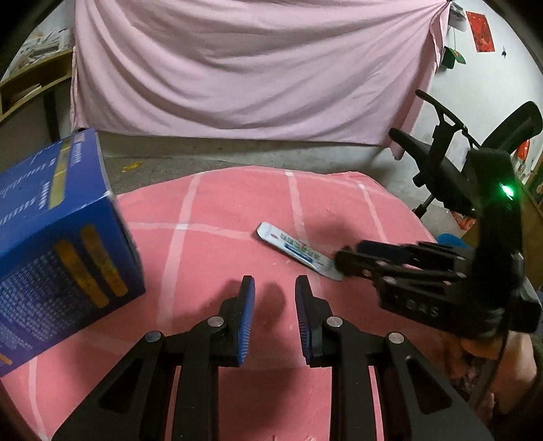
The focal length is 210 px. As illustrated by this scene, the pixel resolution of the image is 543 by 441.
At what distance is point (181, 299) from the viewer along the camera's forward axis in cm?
11.5

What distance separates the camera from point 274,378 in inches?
3.73

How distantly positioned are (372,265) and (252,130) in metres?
0.90

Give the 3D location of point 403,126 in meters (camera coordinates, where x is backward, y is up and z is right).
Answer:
(-0.872, 0.564, 0.713)

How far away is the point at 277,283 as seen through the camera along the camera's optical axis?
0.471 ft

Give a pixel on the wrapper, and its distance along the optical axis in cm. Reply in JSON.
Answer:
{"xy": [292, 249], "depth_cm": 16.7}

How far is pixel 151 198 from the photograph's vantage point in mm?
175

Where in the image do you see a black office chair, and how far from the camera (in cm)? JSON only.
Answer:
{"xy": [438, 151], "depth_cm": 48.7}

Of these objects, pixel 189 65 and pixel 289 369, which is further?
pixel 189 65

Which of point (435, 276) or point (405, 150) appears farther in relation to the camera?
point (405, 150)

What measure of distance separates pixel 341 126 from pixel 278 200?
0.93 m

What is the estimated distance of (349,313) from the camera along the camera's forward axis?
0.457 ft

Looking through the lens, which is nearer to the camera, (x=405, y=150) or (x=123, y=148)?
(x=405, y=150)

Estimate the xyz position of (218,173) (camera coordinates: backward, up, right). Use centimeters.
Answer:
(-22.3, 6.3, -6.0)

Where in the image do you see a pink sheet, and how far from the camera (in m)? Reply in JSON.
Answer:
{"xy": [244, 67], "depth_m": 0.655}

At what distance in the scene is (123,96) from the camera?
1.916 feet

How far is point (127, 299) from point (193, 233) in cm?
7.3

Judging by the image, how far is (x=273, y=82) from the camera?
0.72 m

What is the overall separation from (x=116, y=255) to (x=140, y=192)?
0.13m

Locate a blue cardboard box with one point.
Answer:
(50, 245)

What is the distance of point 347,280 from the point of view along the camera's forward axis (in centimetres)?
16.4
